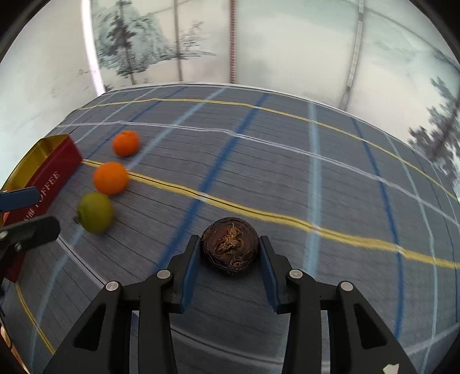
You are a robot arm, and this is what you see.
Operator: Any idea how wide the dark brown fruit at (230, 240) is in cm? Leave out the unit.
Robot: 3.4
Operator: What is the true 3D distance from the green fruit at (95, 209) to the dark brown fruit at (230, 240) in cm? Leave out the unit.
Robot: 10.9
